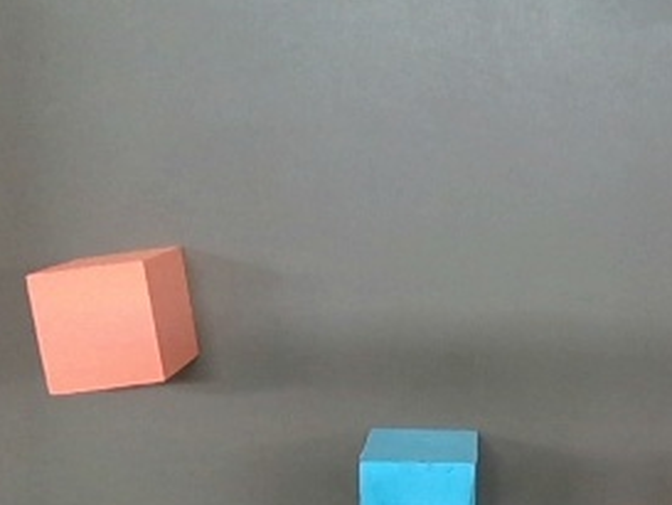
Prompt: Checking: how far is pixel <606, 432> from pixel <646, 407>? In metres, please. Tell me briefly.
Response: The segment joining pixel <606, 432> and pixel <646, 407> has a length of 0.027 m.

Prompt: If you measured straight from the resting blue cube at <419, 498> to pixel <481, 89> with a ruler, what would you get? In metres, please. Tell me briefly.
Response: distance from the resting blue cube at <419, 498> to pixel <481, 89> is roughly 0.218 m

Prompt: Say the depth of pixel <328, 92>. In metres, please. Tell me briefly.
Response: From where the picture was taken, pixel <328, 92> is about 0.526 m away.

